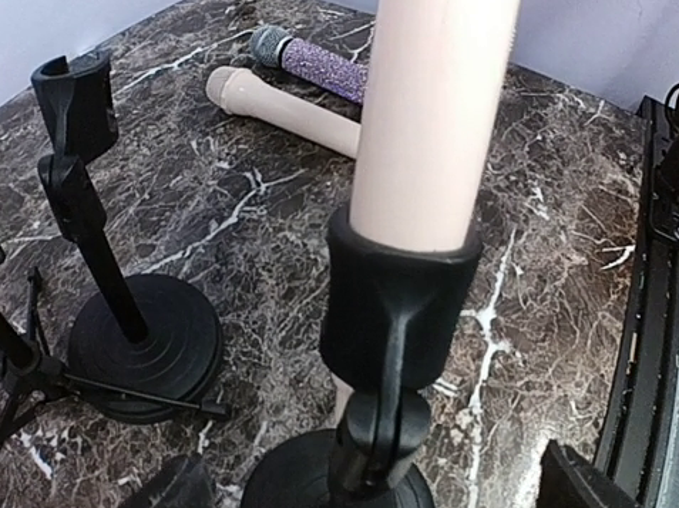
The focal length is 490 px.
### Give the straight-line distance between the base disc at [285, 495] and the tool tip.
A: 19 centimeters
B: 12 centimeters
A

### Relative to the hand, does the cream microphone at [235, 90] fall on the left or right?
A: right
B: left
B

### What's the approach-axis offset to the cream microphone at [235, 90] from the fingertips?
A: 9 centimeters
B: 41 centimeters
C: 85 centimeters
D: 20 centimeters
B

